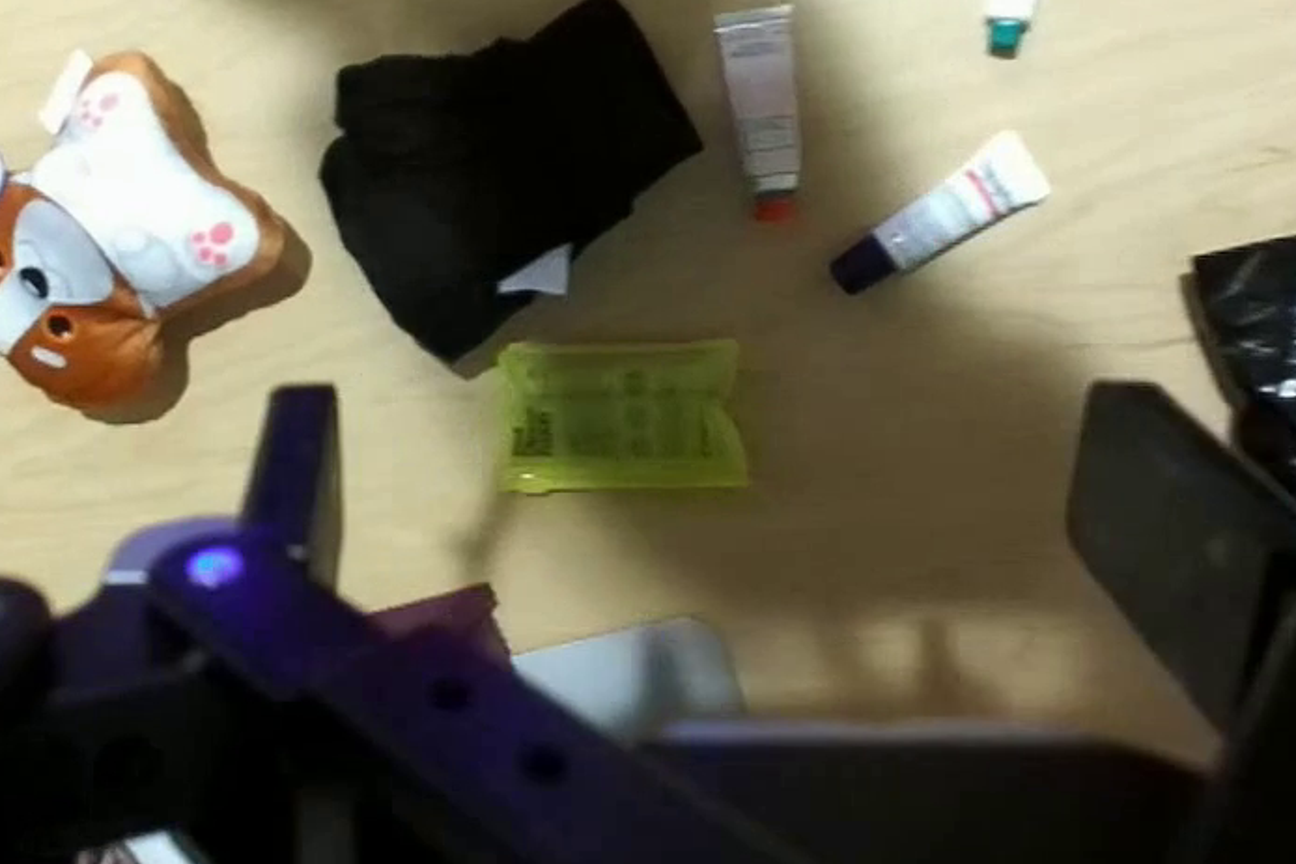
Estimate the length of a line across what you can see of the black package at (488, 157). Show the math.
Physical size ≈ 13.6 cm
Edge pixels: (348, 247), (650, 54)
Size in pixels = sqrt((650 - 348)^2 + (247 - 54)^2) = 358 px
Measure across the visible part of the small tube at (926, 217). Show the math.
Physical size ≈ 8.3 cm
Edge pixels: (830, 269), (1032, 160)
Size in pixels = sqrt((1032 - 830)^2 + (269 - 160)^2) = 230 px
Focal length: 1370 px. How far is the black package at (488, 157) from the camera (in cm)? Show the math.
Distance from the camera = focal length * physical size / size in pixels = 1370 * 13.6 / 358 = 52.0 cm
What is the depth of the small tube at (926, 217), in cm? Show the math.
Distance from the camera = focal length * physical size / size in pixels = 1370 * 8.3 / 230 = 49.4 cm
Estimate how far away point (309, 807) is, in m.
0.096
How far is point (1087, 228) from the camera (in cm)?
51.8
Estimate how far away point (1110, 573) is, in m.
0.154
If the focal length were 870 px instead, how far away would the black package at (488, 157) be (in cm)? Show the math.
Distance from the camera = focal length * physical size / size in pixels = 870 * 13.6 / 358 = 33.1 cm
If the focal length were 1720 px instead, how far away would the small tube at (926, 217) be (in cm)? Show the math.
Distance from the camera = focal length * physical size / size in pixels = 1720 * 8.3 / 230 = 62.1 cm
